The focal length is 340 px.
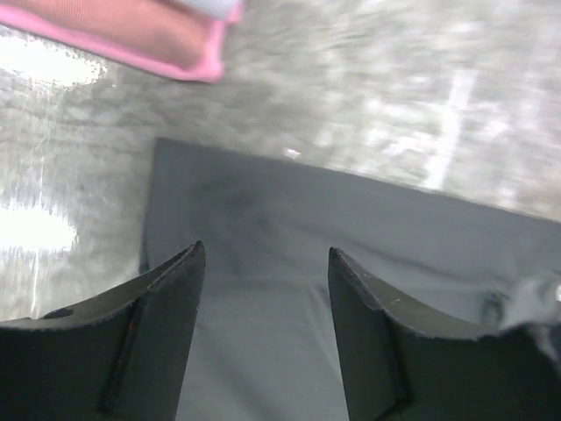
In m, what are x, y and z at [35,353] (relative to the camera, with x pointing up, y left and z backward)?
(-0.020, 0.035, -0.049)

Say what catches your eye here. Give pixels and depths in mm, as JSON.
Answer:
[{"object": "pale pink t-shirt", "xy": [176, 45], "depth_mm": 146}]

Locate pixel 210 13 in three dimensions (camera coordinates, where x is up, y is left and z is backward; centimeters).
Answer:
(7.6, 2.6, -12.9)

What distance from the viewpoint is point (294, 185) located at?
0.24 meters

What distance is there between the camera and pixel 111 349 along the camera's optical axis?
7.0 cm

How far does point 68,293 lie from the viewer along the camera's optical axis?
0.20 meters

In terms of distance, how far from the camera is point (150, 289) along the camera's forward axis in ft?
0.31

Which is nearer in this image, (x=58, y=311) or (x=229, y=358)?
(x=58, y=311)

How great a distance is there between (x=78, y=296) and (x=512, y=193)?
1.314 ft

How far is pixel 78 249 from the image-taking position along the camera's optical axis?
0.637 feet

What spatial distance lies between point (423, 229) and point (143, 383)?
280mm

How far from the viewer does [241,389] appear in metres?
0.28

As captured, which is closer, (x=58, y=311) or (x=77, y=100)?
(x=58, y=311)

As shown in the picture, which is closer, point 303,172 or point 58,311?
point 58,311

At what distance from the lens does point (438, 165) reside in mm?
297

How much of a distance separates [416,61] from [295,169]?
4.95 inches

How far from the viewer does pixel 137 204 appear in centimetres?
20.1
